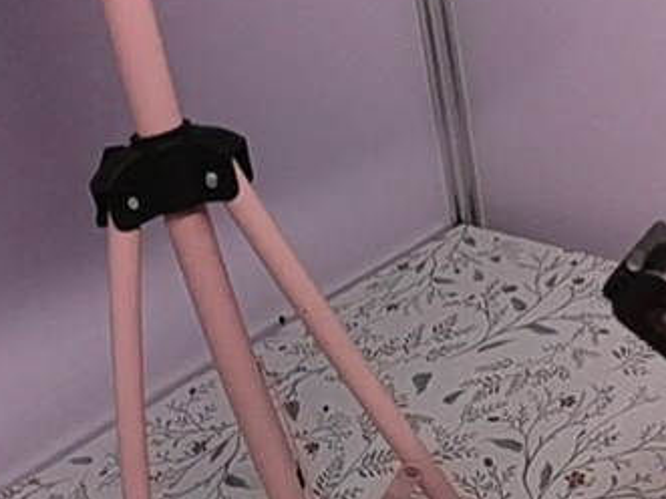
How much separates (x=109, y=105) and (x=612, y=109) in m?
0.517

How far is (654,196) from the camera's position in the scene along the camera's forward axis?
2.269 feet

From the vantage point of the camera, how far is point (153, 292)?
2.232 feet

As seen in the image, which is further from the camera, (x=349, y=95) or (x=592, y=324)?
(x=349, y=95)

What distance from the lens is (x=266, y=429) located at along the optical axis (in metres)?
0.320

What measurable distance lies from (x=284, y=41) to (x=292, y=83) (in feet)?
0.156

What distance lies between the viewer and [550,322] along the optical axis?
636 millimetres

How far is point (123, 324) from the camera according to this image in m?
0.265

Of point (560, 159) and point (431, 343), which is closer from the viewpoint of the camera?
point (431, 343)

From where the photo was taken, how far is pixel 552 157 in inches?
30.97

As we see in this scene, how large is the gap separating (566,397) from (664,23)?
383 mm

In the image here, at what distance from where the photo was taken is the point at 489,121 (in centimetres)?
84.4

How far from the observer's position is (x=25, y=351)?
23.83 inches

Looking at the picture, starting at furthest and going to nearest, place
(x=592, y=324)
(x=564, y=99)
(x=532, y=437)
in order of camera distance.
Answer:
(x=564, y=99), (x=592, y=324), (x=532, y=437)

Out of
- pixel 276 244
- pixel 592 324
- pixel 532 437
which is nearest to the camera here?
pixel 276 244

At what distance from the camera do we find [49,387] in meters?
0.625

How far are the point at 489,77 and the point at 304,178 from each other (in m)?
0.264

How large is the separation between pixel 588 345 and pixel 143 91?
47.6cm

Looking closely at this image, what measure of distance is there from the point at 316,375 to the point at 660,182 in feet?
1.368

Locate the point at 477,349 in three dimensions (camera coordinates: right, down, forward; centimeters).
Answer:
(13.5, 9.3, 62.5)

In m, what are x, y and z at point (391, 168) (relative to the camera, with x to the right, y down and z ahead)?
(0.072, -0.101, 0.846)

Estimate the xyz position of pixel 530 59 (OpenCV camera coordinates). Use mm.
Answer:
(224, -224, 756)
